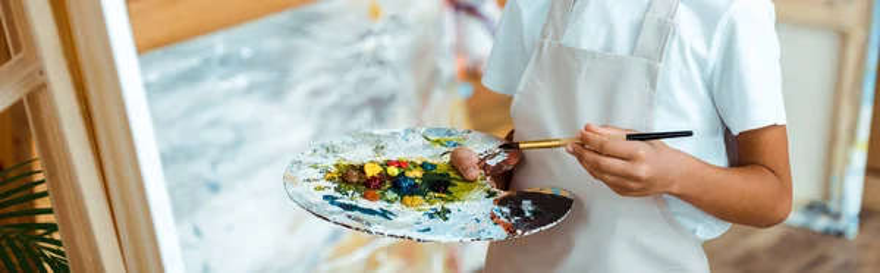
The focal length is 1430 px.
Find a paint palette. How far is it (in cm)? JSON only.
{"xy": [426, 216], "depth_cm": 161.0}
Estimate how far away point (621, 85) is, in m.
1.663
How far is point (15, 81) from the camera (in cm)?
146.4
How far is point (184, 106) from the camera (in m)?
2.382
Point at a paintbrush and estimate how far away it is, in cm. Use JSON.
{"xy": [578, 141], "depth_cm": 158.6}
